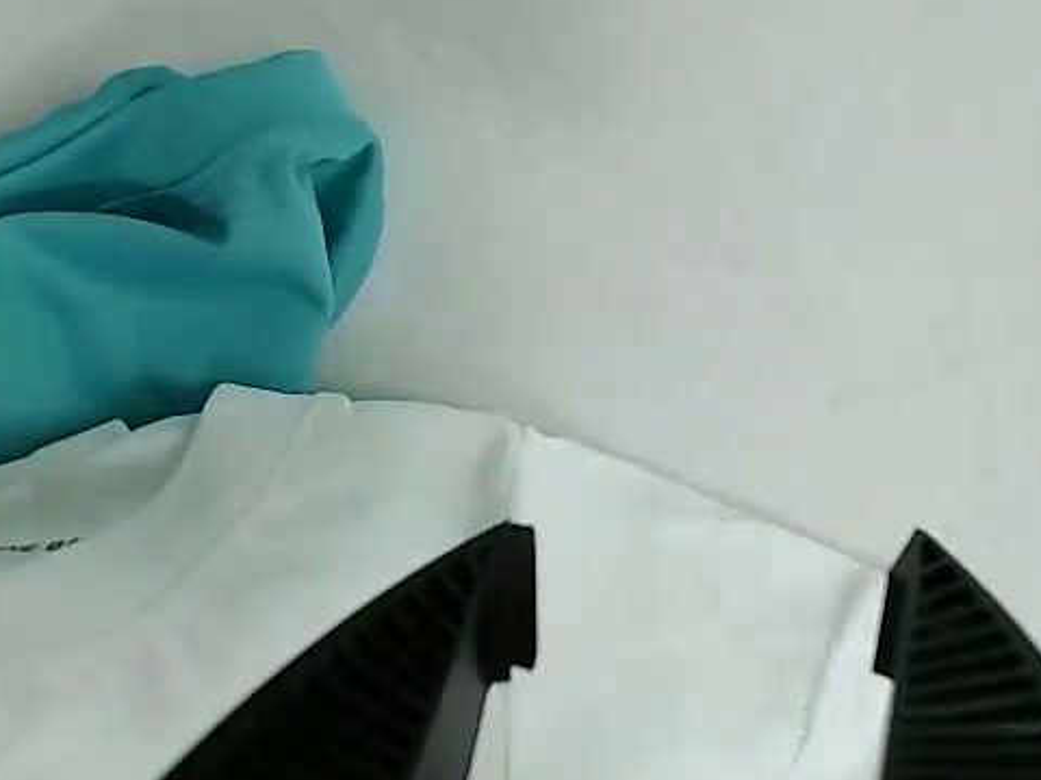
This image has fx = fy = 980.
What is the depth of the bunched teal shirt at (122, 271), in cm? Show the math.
Actual size ≈ 6.9 cm
Edges: (78, 101), (160, 418)
Size in pixels = √((160 − 78)² + (418 − 101)²) = 327 px
Distance = focal length × actual size / size in pixels = 980 × 6.9 / 327 = 20.7 cm
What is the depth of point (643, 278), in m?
0.238
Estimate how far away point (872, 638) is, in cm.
23.9
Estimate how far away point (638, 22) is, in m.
0.235
